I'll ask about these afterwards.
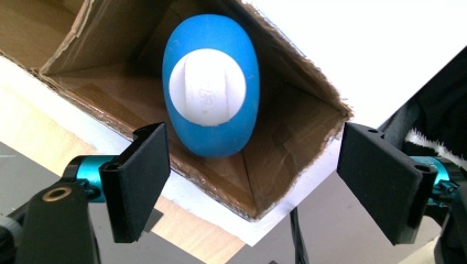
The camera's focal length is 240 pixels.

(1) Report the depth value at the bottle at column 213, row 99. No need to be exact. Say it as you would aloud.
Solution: Four inches
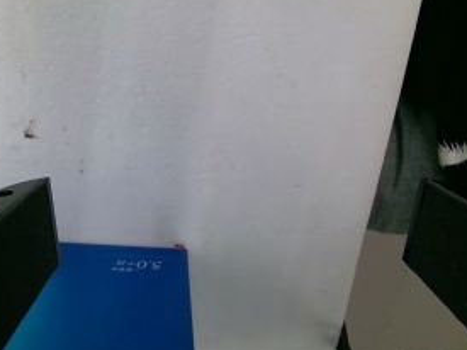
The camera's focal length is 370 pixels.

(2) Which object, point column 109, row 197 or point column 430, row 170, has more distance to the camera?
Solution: Point column 430, row 170
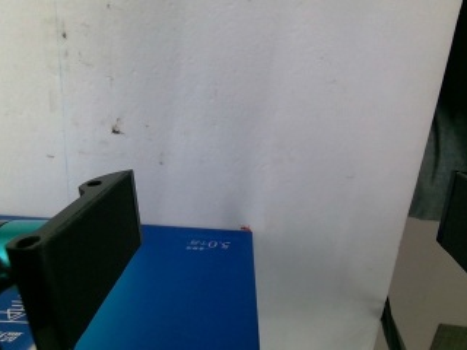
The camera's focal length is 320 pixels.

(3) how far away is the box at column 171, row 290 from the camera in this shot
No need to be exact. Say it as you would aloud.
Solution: Eight inches
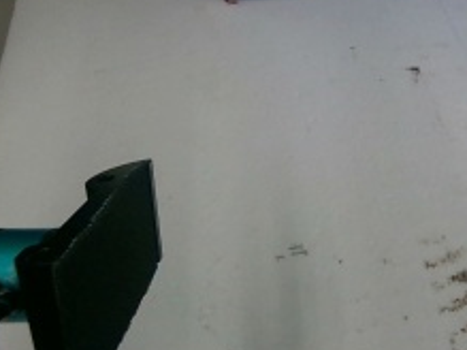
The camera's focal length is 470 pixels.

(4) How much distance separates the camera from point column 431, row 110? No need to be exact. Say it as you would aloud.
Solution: Eleven inches
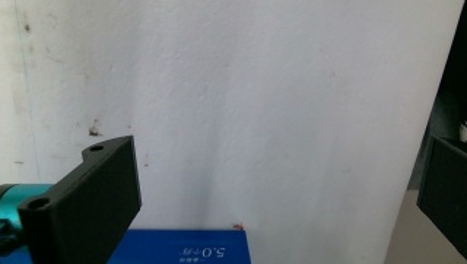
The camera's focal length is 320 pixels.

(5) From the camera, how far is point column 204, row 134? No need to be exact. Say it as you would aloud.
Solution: Nine inches
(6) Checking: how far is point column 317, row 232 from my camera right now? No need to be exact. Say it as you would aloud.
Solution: Eleven inches
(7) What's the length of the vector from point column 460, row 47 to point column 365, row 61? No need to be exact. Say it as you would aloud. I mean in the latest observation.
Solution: Six inches
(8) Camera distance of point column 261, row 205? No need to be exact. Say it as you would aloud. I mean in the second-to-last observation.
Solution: Ten inches
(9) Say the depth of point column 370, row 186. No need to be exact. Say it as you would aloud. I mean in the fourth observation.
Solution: Ten inches
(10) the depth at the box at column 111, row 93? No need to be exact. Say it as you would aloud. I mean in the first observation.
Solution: Six inches
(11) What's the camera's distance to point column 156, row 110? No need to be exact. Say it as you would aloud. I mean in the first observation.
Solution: Seven inches
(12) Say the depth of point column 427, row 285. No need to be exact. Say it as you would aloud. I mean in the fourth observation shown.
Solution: Nine inches
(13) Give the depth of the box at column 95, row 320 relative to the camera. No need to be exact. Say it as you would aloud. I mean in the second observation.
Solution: Seven inches
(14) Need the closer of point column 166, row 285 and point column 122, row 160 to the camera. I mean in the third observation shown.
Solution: Point column 166, row 285
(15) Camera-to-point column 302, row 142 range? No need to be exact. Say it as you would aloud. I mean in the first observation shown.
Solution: Seven inches
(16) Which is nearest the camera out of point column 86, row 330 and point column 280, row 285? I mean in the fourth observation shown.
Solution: Point column 86, row 330
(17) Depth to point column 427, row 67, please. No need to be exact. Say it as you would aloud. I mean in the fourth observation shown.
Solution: Eleven inches
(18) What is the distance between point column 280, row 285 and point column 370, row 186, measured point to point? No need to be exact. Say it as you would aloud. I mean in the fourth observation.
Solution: Three inches
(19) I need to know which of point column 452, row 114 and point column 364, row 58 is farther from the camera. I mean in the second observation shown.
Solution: Point column 452, row 114
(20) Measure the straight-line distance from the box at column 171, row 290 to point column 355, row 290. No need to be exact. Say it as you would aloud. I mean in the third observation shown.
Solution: Eight inches
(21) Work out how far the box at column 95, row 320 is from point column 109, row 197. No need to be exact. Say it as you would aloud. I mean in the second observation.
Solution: Four inches
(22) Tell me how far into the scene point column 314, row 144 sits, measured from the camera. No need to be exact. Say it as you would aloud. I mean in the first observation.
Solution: Six inches
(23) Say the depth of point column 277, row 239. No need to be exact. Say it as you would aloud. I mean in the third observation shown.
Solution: Eleven inches
